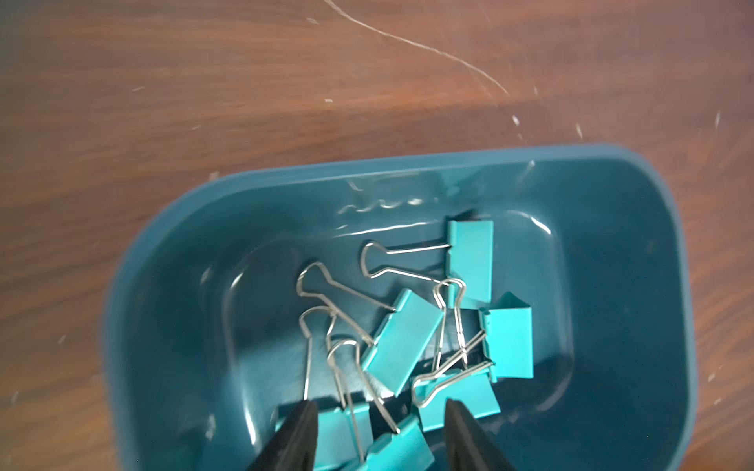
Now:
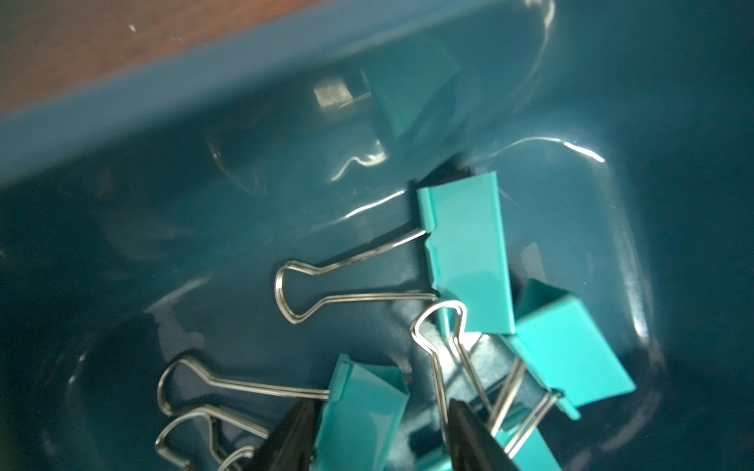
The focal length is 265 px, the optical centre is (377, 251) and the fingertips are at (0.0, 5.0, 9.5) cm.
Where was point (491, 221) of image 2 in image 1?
[487, 247]
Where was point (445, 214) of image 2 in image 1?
[462, 238]
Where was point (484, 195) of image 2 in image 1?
[485, 233]
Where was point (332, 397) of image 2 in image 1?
[397, 309]
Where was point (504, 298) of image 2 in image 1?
[488, 291]
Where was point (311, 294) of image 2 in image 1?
[379, 264]
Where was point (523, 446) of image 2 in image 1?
[468, 379]
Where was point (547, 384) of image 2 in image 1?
[488, 355]
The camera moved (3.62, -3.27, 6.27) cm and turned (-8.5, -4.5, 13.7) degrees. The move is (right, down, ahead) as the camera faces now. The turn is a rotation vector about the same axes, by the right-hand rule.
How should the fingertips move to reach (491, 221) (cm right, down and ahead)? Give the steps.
Same point in image 1: (487, 247)
Lens distortion: small
Corrected for the turn = (487, 247) rotated by (8.5, 4.5, -13.7) degrees = (506, 177)
Parallax in y = 177 - 221 = -44 px
Pixels from centre = 177 - 251 = -74 px
Depth = (focal length * move down - pixels from centre * move ahead) / parallax = (265 * (-3.27) - (-74) * 6.27) / (-44) = (-866.55 - (-463.98)) / (-44) = -402.57 / (-44) = 9.1 cm
Right of the camera = (x - centre x) * depth / focal length = (491 - 377) * 9.1 / 265 = 3.9 cm
Down from the camera = (y - centre y) * depth / focal length = (221 - 251) * 9.1 / 265 = -1.0 cm
From the fingertips = (right, down, depth) - fingertips = (3.9, -1.0, 9.1) - (0.0, 5.0, 9.5) = (3.9, -6.0, -0.4) cm
Would closing now pinch that exact spot? no
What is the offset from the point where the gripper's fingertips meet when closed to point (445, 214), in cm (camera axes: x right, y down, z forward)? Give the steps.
Same point in image 1: (462, 238)
Lens distortion: small
Corrected for the turn = (462, 238) rotated by (8.5, 4.5, -13.7) degrees = (477, 174)
Parallax in y = 174 - 214 = -40 px
Pixels from centre = 174 - 251 = -77 px
Depth = (focal length * move down - pixels from centre * move ahead) / parallax = (265 * (-3.27) - (-77) * 6.27) / (-40) = (-866.55 - (-482.79)) / (-40) = -383.76 / (-40) = 9.6 cm
Right of the camera = (x - centre x) * depth / focal length = (445 - 377) * 9.6 / 265 = 2.5 cm
Down from the camera = (y - centre y) * depth / focal length = (214 - 251) * 9.6 / 265 = -1.3 cm
From the fingertips = (right, down, depth) - fingertips = (2.5, -1.3, 9.6) - (0.0, 5.0, 9.5) = (2.5, -6.3, 0.1) cm
Would closing now pinch that exact spot? no
